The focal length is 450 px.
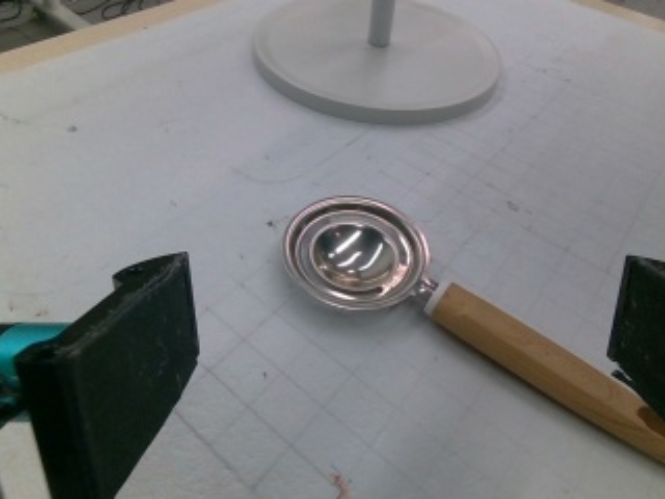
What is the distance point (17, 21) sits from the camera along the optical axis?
5.348ft

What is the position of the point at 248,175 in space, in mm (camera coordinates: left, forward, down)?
(50, 276, -45)

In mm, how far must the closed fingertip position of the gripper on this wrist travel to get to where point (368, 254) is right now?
113

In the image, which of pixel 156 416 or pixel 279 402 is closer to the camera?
pixel 156 416

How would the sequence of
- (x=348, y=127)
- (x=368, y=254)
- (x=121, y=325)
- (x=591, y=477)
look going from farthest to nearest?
(x=348, y=127) > (x=368, y=254) > (x=591, y=477) > (x=121, y=325)

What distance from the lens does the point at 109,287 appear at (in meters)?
0.219

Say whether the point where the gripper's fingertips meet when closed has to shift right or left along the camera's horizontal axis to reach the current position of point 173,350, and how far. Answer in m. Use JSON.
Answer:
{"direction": "left", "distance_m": 0.046}

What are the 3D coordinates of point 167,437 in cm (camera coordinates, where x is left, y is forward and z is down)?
(6.3, 17.6, 7.2)

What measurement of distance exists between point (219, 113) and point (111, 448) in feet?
0.926

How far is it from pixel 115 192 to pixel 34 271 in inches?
2.40

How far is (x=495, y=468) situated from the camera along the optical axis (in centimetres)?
17.2

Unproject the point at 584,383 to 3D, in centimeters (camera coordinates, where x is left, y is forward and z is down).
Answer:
(-10.4, 17.9, 5.5)

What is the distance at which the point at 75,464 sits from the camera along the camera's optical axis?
0.063 metres

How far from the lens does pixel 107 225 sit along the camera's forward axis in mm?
244

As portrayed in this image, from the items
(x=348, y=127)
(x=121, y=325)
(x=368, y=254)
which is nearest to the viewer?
(x=121, y=325)

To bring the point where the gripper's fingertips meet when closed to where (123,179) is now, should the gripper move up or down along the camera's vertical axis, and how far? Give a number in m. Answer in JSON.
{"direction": "up", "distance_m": 0.048}

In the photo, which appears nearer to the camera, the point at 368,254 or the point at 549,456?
the point at 549,456

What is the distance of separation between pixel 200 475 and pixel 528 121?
31.4 centimetres

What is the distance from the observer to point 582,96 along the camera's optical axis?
36.3cm

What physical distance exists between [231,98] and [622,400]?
29.8 centimetres

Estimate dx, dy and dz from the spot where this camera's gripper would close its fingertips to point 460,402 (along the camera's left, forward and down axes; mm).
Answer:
(-39, 76, 58)

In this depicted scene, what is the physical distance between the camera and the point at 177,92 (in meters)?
0.331

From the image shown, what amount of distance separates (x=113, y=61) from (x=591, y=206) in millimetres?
360

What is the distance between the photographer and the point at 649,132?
335 mm

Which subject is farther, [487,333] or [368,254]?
[368,254]

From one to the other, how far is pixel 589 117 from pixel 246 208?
277 mm

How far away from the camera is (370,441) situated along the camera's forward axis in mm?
177
